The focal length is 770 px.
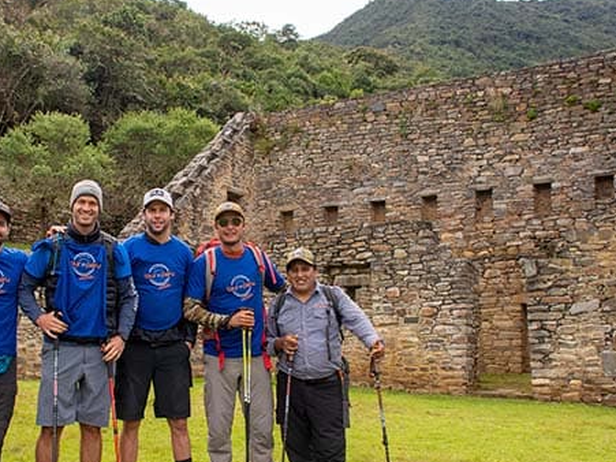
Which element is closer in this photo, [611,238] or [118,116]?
[611,238]

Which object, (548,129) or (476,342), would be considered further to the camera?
(548,129)

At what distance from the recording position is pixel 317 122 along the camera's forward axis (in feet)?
66.9

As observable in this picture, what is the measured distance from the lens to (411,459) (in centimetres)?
690

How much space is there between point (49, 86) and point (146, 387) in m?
22.3

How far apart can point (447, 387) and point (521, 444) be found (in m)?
4.48

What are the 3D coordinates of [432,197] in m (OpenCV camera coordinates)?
(2.89, -0.78, 18.53)

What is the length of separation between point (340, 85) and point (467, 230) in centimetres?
2273

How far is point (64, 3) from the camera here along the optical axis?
42180 mm

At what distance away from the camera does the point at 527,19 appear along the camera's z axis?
68.9 metres

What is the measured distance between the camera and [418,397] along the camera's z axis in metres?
11.8

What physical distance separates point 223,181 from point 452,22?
2123 inches

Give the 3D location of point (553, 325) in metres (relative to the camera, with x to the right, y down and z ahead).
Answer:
(3.52, 1.37, 11.48)

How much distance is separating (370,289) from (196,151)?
33.5ft

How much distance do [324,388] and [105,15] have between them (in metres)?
37.8

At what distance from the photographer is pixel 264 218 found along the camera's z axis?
20389 mm

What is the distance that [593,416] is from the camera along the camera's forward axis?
9970mm

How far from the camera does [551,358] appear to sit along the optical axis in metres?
11.4

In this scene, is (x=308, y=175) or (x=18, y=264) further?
(x=308, y=175)

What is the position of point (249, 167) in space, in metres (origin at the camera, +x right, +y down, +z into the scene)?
(-1.57, -1.69, 20.54)

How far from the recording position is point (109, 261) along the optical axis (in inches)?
192

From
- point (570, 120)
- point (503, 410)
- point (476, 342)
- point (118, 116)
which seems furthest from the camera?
point (118, 116)

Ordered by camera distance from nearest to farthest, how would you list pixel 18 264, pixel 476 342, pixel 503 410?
pixel 18 264
pixel 503 410
pixel 476 342
